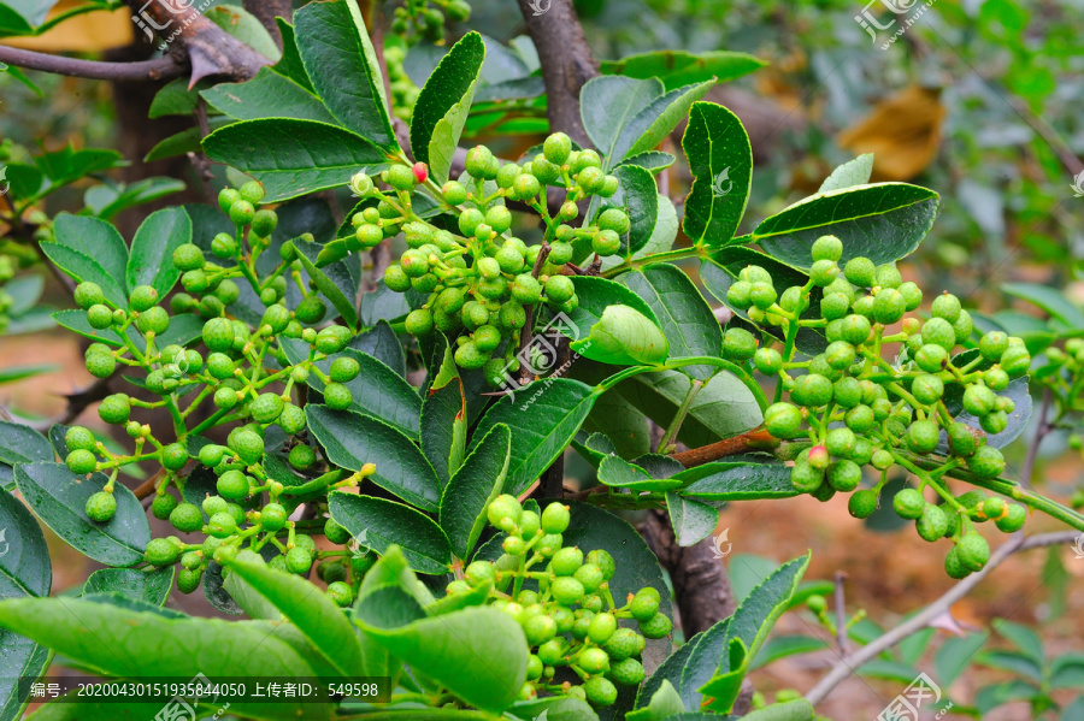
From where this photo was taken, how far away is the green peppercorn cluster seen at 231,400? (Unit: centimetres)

approximately 18.1 centimetres

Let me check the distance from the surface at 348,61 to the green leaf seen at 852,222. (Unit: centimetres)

approximately 8.7 centimetres

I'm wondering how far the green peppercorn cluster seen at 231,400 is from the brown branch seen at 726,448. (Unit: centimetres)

approximately 7.9 centimetres

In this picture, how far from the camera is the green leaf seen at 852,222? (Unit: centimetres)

approximately 18.2 centimetres

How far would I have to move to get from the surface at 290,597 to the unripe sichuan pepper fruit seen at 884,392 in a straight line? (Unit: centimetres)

approximately 9.1 centimetres

